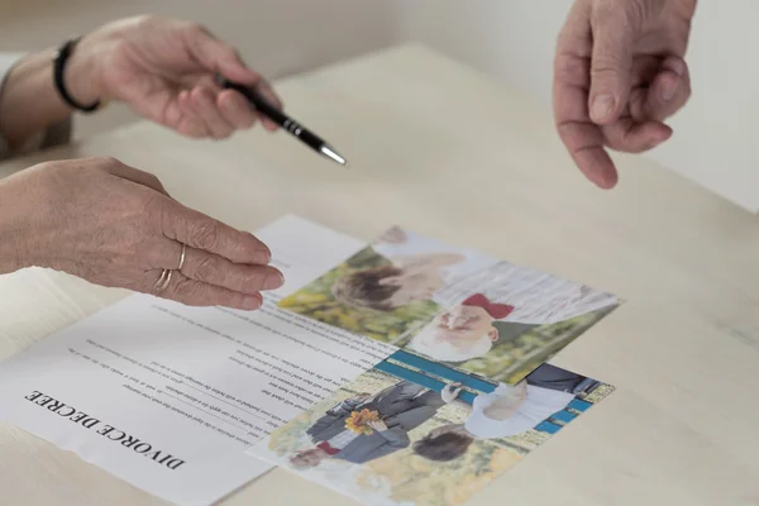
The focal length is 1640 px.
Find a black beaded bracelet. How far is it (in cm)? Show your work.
Pixel: (61, 81)
Endpoints: (61, 46), (80, 110)
Size in the image = √((80 − 61)² + (110 − 46)²) = 67 px
Actual size ≈ 5.1 cm
Depth = focal length × actual size ÷ size in the image = 1640 × 5.1 ÷ 67 = 124.8 cm
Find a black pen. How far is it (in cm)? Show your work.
Pixel: (282, 120)
Endpoints: (216, 76), (345, 162)
Size in the image = √((345 − 216)² + (162 − 76)²) = 155 px
Actual size ≈ 11.2 cm
Depth = focal length × actual size ÷ size in the image = 1640 × 11.2 ÷ 155 = 118.5 cm
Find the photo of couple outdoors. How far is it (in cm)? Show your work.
Pixel: (452, 304)
Endpoints: (280, 301), (604, 316)
Size in the image = √((604 − 280)² + (316 − 301)²) = 324 px
Actual size ≈ 20.3 cm
Depth = focal length × actual size ÷ size in the image = 1640 × 20.3 ÷ 324 = 102.8 cm
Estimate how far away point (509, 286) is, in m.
1.042
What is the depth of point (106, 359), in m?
0.978
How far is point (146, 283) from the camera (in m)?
0.978
